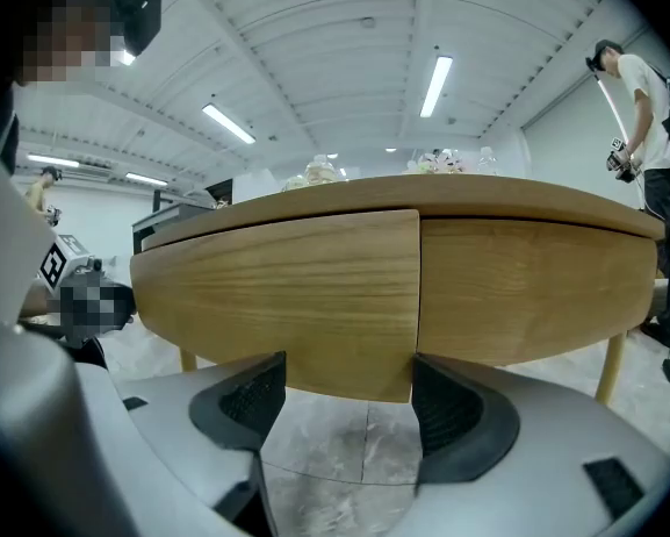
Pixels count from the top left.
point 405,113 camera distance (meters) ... 2.39
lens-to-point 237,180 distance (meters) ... 4.39
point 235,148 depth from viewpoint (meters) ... 3.29
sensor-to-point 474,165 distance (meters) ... 3.13
